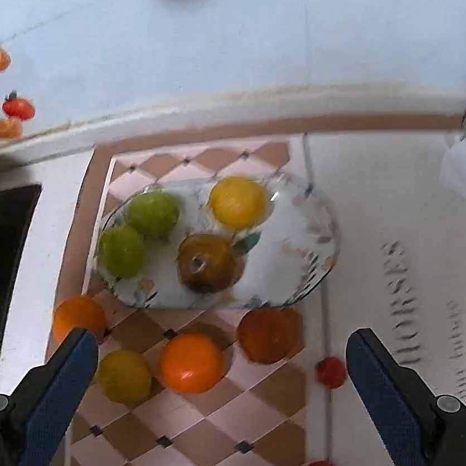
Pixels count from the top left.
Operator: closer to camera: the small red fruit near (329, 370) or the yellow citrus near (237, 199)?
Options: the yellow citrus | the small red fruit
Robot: the small red fruit
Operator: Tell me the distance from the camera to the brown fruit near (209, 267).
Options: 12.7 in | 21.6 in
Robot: 12.7 in
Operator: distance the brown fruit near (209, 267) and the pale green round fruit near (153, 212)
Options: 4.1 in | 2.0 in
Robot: 4.1 in
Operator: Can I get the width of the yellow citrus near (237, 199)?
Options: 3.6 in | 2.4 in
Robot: 2.4 in
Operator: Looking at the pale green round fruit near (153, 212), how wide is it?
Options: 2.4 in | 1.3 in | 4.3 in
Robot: 2.4 in
